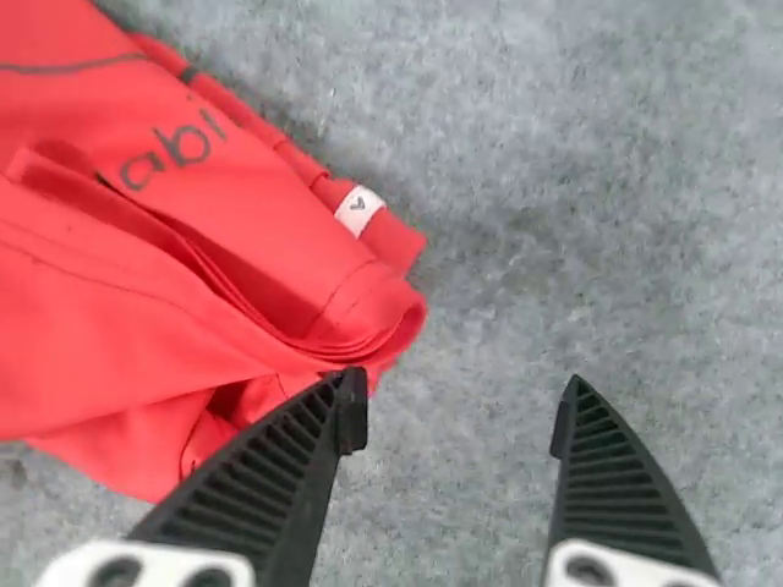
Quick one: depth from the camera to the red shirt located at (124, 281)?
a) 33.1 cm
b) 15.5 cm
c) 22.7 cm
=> b) 15.5 cm
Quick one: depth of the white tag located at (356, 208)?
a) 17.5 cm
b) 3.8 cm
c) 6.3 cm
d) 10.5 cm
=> a) 17.5 cm
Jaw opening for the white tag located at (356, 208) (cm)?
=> 1.4 cm
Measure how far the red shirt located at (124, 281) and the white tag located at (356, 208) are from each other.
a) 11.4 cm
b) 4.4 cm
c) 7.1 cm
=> c) 7.1 cm
